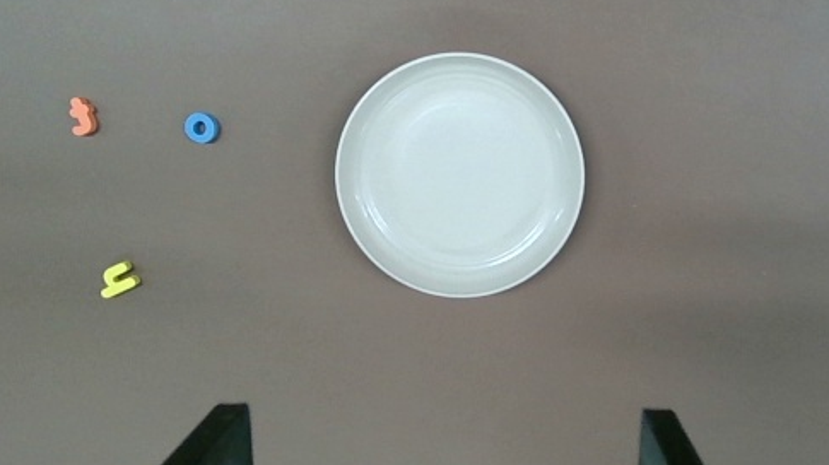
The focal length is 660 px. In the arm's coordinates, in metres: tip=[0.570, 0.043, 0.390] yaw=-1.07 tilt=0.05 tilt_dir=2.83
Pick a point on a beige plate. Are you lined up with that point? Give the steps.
Beige plate: pixel (460, 175)
Where the gripper would land: (494, 183)
Gap right in the image ≈ -0.028 m
Gap up in the image ≈ 0.007 m
Image right, in the arm's axes = (cos(yaw), sin(yaw)) = (cos(-1.07), sin(-1.07)) = (0.480, -0.877)
Image up, in the arm's axes = (-sin(yaw), cos(yaw)) = (0.877, 0.480)
Move = gap right × image right + gap up × image up = -0.028 × (0.480, -0.877) + 0.007 × (0.877, 0.480) = (-0.007, 0.028) m
New position = tip + move = (0.570, 0.043) + (-0.007, 0.028) = (0.563, 0.071) m
Distance to move = √((-0.007)² + 0.028²) = 0.029 m
Lined up (within 0.02 m)? 0.029 ≥ 0.02, so no
